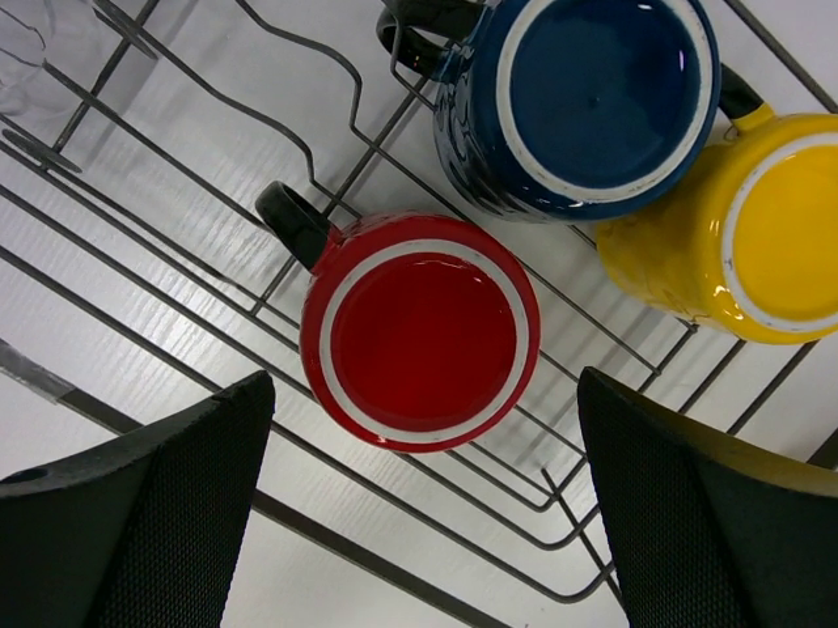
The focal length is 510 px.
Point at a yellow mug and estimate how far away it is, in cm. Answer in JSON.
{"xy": [735, 254], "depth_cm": 17.5}
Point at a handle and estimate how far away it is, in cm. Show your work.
Location: (743, 105)
Opposite edges: (726, 113), (752, 87)
Span in the image = √((752 − 726)² + (113 − 87)²) = 37 px
Physical span ≈ 1.2 cm
Distance from the camera = focal length × physical span ÷ span in the image = 510 × 1.2 ÷ 37 = 16.5 cm
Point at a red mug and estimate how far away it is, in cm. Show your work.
Location: (420, 327)
Opposite edges: (363, 438), (410, 213)
Span in the image = √((410 − 363)² + (438 − 213)²) = 230 px
Physical span ≈ 7.7 cm
Distance from the camera = focal length × physical span ÷ span in the image = 510 × 7.7 ÷ 230 = 17.1 cm
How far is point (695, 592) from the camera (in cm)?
8.0
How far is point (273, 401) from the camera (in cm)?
15.2
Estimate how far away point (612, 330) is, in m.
0.289
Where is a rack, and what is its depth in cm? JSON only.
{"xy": [45, 160], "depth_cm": 23.6}
